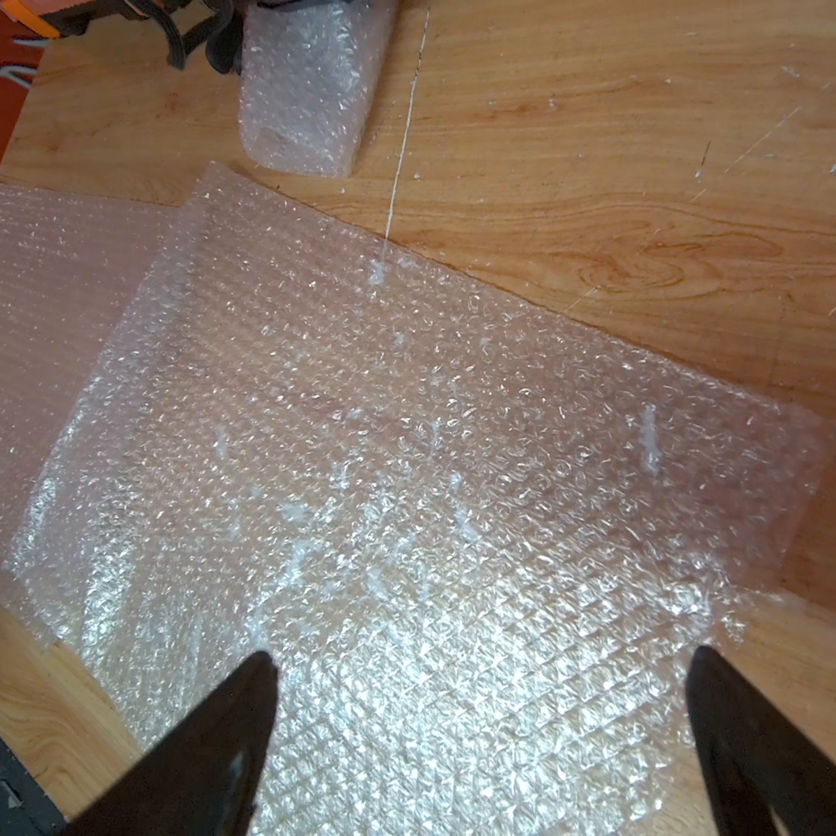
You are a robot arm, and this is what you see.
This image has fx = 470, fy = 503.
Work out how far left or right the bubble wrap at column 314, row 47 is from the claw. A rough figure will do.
Left 4 in

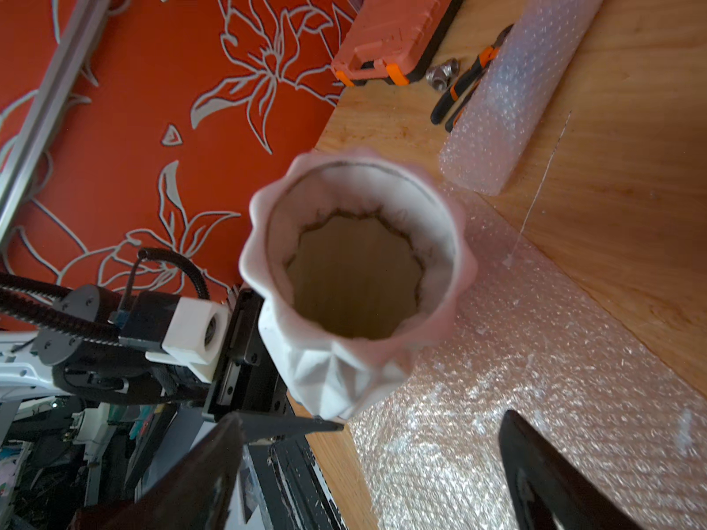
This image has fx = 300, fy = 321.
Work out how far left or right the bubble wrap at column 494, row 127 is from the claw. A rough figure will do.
Right 5 in

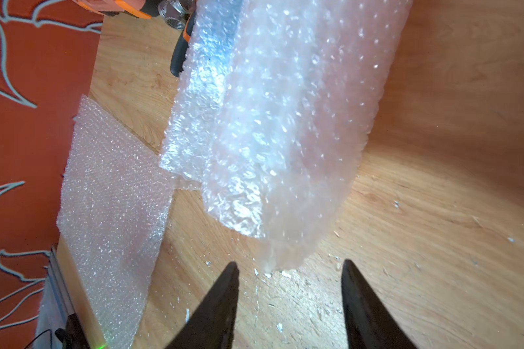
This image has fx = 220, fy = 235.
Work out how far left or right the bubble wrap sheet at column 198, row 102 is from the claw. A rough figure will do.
Left 3 in

